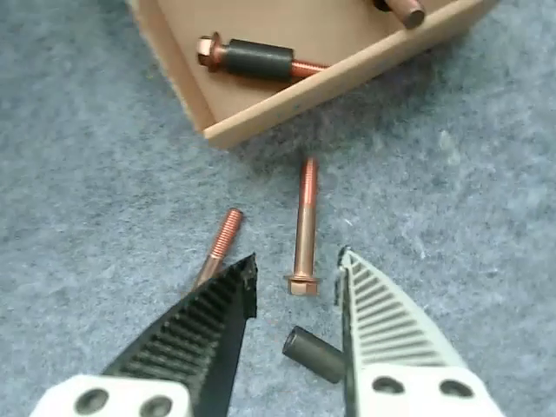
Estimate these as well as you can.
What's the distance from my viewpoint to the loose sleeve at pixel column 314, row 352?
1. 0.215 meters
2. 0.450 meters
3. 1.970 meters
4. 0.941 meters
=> 1
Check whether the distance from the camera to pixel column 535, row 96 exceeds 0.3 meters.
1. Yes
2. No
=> 2
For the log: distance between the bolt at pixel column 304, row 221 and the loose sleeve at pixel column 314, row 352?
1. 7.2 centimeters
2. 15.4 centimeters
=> 1
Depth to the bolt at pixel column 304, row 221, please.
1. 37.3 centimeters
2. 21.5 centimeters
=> 2
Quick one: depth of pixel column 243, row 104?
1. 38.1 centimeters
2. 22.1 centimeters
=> 2
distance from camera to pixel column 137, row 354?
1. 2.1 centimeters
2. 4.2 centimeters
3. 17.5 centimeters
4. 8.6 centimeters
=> 4
